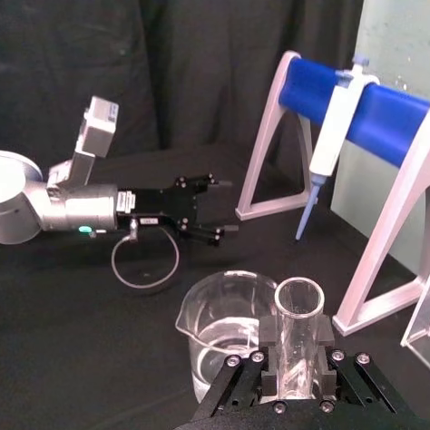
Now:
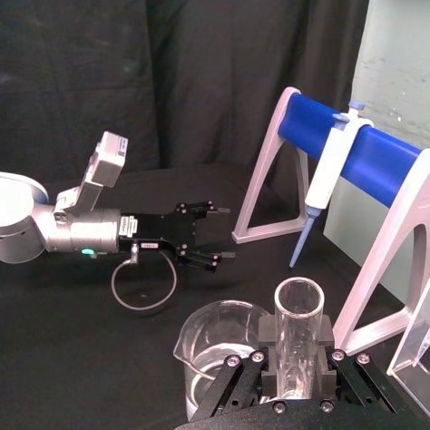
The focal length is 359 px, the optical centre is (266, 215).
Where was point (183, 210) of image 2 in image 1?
[183, 184]
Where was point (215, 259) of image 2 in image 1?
[218, 233]
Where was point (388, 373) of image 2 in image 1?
[402, 345]
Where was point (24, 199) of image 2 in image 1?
[15, 175]
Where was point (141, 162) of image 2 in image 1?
[140, 144]
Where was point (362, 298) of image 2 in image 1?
[373, 265]
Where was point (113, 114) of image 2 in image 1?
[108, 94]
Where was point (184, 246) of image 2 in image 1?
[185, 220]
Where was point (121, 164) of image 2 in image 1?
[111, 131]
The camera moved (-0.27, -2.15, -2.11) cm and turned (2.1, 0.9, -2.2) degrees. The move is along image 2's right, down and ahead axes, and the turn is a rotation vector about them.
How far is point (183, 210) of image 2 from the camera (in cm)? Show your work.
Match in image 1: (183, 184)
Lens distortion: small
Corrected for the turn = (183, 184) rotated by (-2.1, -0.9, 2.2) degrees = (178, 194)
Parallax in y = 194 - 210 = -16 px
Pixels from centre = 194 - 215 = -21 px
Depth = (focal length * move down - pixels from centre * move ahead) / parallax = (359 * (-2.15) - (-21) * (-2.11)) / (-16) = (-771.85 - 44.31) / (-16) = -816.16 / (-16) = 51.0 cm
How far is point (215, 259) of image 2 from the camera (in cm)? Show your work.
Match in image 1: (218, 233)
Lens distortion: small
Corrected for the turn = (218, 233) rotated by (-2.1, -0.9, 2.2) degrees = (211, 244)
Parallax in y = 244 - 259 = -15 px
Pixels from centre = 244 - 215 = 29 px
Depth = (focal length * move down - pixels from centre * move ahead) / parallax = (359 * (-2.15) - 29 * (-2.11)) / (-15) = (-771.85 - (-61.19)) / (-15) = -710.66 / (-15) = 47.4 cm
